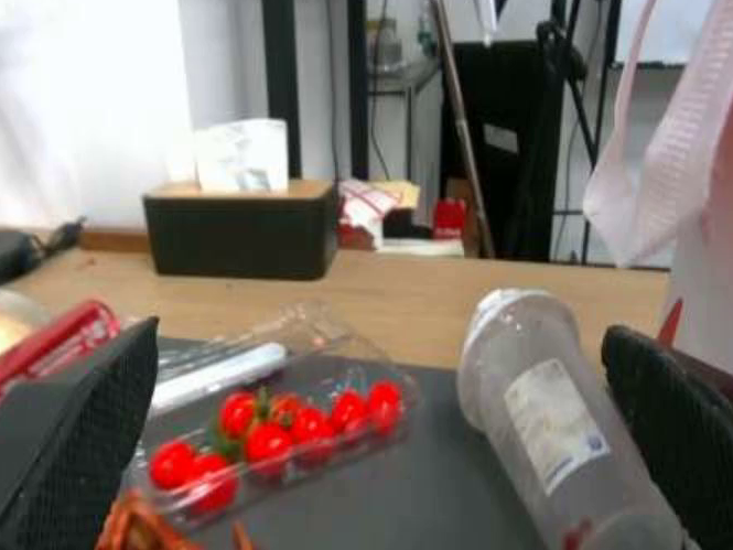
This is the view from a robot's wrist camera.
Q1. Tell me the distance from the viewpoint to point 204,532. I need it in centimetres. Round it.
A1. 32

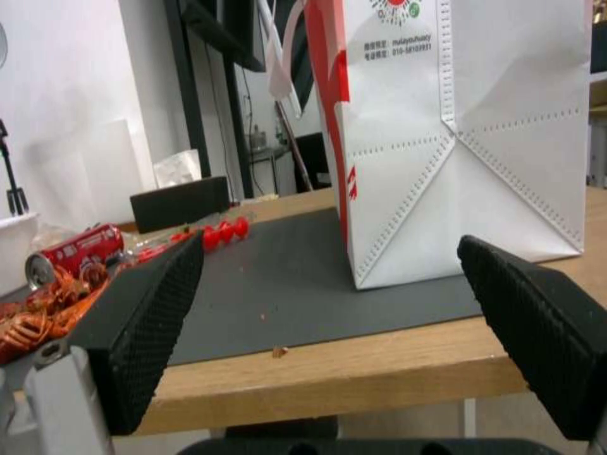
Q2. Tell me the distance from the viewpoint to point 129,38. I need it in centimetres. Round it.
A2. 84

